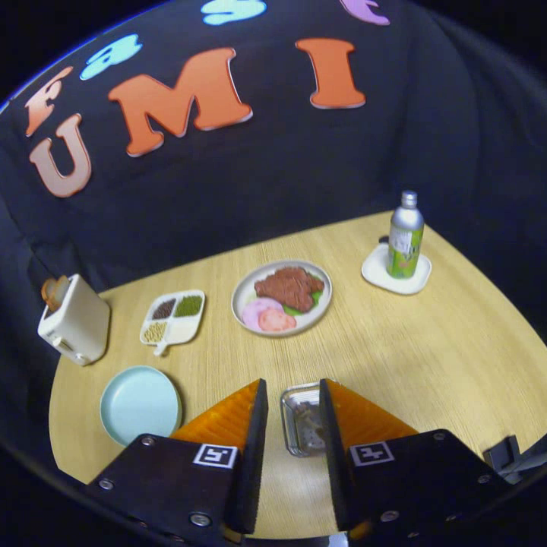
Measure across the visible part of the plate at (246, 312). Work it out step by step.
Physical span ≈ 20.5 cm
Edge pixels: (232, 298), (330, 298)
Span in the image = 330 - 232 = 98 px
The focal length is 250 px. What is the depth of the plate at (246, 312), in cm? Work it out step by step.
Depth = focal length · physical span / span in the image = 250 · 20.5 / 98 = 52.3 cm
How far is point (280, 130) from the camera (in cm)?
54.4
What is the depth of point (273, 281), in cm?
50.9
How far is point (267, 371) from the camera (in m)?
0.384
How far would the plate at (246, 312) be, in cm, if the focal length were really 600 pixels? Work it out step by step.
Depth = focal length · physical span / span in the image = 600 · 20.5 / 98 = 125.5 cm
